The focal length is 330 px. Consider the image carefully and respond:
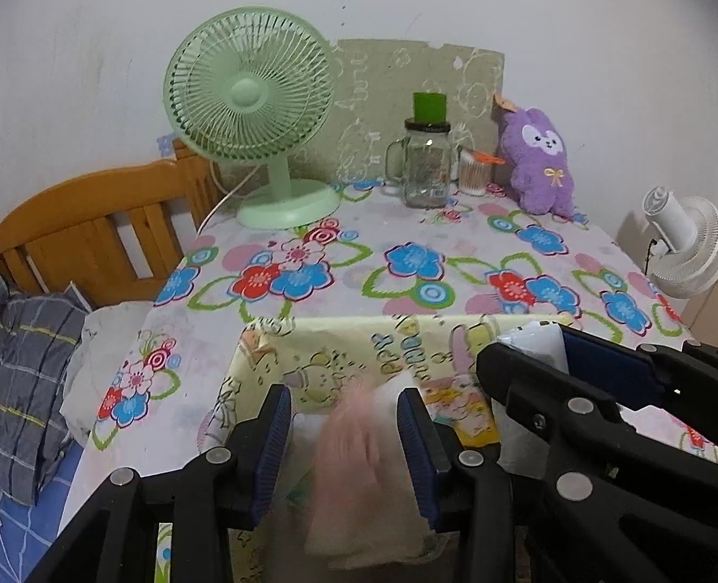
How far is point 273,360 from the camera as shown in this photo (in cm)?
18.7

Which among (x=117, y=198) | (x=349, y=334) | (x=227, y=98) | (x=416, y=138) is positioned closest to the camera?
(x=349, y=334)

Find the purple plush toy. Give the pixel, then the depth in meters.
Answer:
(542, 167), 0.489 meters

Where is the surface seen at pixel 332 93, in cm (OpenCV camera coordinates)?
(-3.0, -25.2, 36.4)

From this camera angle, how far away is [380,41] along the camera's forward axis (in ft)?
1.52

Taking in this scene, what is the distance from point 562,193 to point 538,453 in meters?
0.56

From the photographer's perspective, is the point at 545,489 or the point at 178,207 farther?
the point at 178,207

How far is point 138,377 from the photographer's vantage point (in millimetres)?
263

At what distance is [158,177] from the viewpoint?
546mm

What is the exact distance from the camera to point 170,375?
0.27 m

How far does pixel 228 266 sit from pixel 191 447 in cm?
25.3

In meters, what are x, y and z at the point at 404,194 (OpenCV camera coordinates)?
(0.075, -0.159, 0.525)

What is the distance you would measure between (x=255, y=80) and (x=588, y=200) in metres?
0.77

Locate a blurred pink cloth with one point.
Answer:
[356, 449]

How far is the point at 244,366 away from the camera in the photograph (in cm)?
15.9

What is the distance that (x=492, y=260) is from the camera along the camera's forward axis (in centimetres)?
40.1

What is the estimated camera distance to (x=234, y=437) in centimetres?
8.6

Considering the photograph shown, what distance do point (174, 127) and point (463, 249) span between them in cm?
41.6

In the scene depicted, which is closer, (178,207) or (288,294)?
(288,294)
